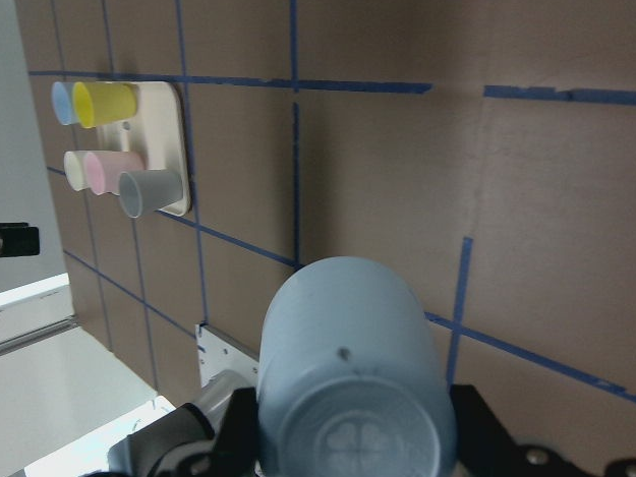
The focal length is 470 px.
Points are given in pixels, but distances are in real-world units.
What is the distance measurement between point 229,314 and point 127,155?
0.35 metres

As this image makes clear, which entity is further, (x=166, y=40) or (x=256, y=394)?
(x=166, y=40)

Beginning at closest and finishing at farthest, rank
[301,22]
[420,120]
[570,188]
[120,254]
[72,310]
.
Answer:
[570,188]
[420,120]
[301,22]
[120,254]
[72,310]

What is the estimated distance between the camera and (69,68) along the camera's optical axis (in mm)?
995

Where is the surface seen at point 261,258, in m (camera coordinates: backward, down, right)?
(-0.706, 0.031, -0.085)

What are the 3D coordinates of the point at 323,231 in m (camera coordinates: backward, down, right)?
(-0.599, -0.009, 0.006)

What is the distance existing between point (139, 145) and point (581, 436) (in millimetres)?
801

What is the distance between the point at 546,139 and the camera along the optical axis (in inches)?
15.24

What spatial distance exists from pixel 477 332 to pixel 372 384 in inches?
15.35

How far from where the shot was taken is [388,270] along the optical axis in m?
0.18

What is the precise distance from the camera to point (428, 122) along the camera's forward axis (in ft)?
1.50

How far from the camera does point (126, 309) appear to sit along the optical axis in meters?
1.14

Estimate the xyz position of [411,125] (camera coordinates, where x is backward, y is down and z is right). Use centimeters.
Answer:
(-47.1, -11.3, 9.4)

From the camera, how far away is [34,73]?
114.5 centimetres

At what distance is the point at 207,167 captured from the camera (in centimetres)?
74.1

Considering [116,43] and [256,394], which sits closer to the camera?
[256,394]

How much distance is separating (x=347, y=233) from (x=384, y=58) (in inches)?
8.02

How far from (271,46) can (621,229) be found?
1.400ft

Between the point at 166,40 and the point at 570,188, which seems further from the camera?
the point at 166,40

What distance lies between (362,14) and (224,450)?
1.505 ft

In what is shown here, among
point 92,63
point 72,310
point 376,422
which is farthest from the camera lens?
point 72,310

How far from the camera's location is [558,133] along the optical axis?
1.245 ft

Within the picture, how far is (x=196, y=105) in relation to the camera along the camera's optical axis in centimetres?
71.2
